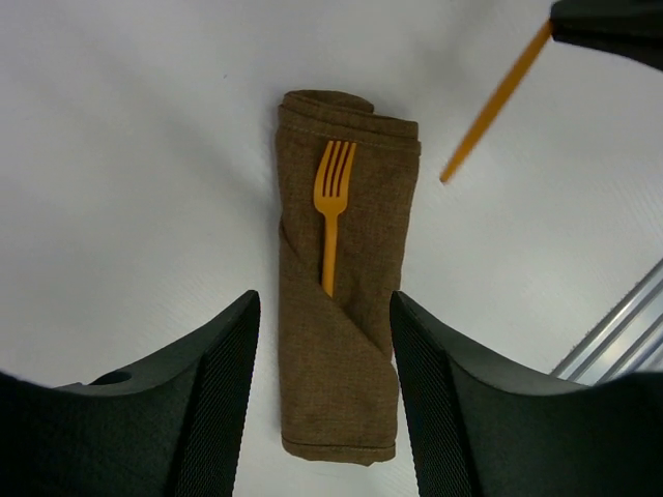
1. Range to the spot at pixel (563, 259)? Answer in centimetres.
33.8
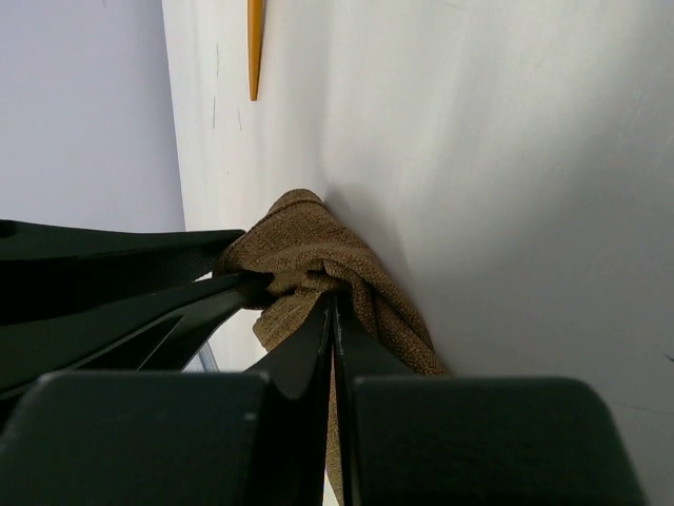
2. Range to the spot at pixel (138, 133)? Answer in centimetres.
50.0
